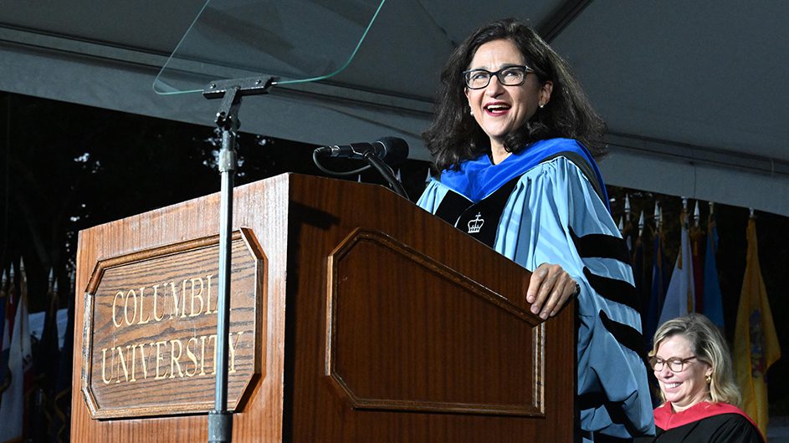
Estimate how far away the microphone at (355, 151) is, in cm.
220.7
